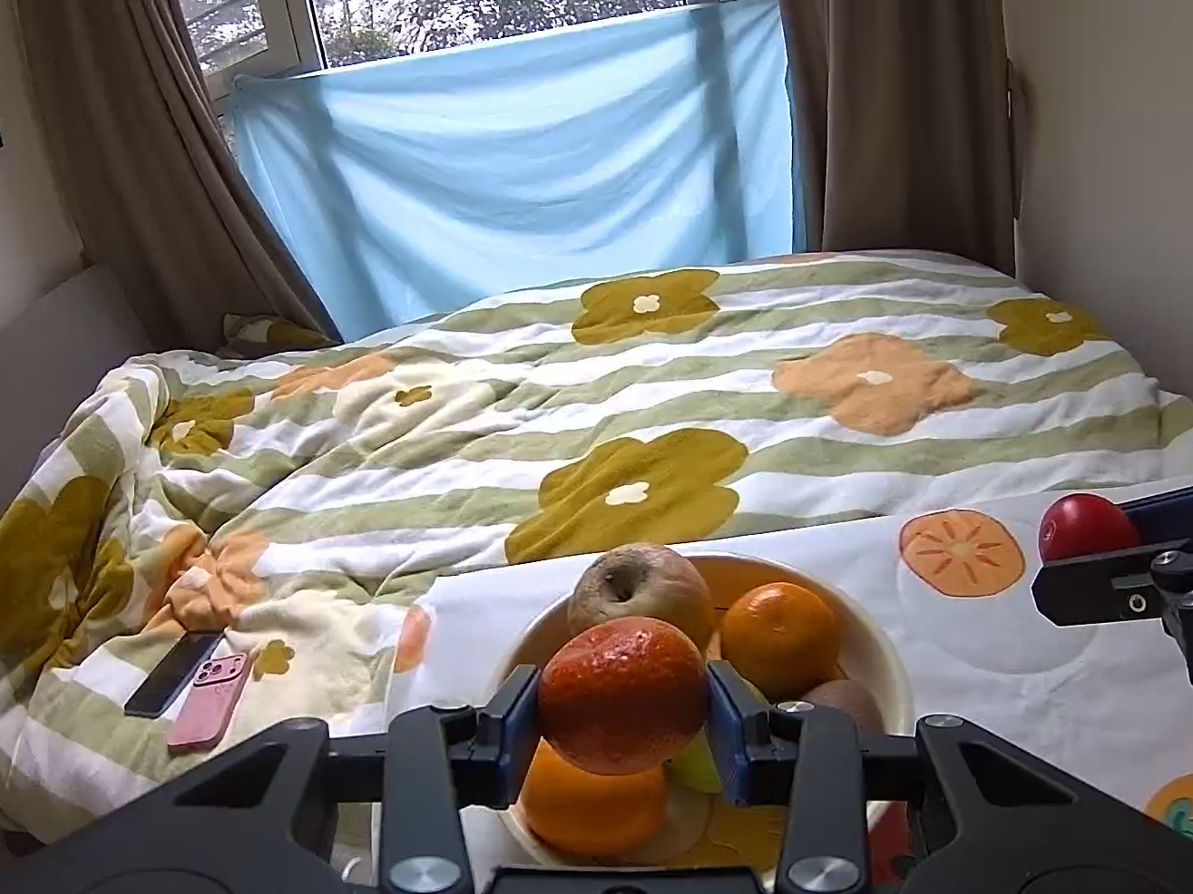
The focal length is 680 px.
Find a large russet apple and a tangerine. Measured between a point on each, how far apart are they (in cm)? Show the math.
Large russet apple: pixel (642, 579), depth ≈ 31.9 cm
Tangerine: pixel (622, 694), depth ≈ 13.0 cm
Difference in the image plane ≈ 1.2 cm
Depth difference = 31.9 - 13.0 = 18.9 cm
Total distance = √(difference in the image plane² + depth difference²) = √(1.2² + 18.9²) = 18.9 cm
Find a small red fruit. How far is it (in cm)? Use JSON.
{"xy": [1080, 522], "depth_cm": 15.9}
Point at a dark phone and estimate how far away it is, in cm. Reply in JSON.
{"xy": [159, 690], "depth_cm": 63.6}
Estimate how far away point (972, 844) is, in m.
0.062
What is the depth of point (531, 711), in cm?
12.9
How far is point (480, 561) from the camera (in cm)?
74.5
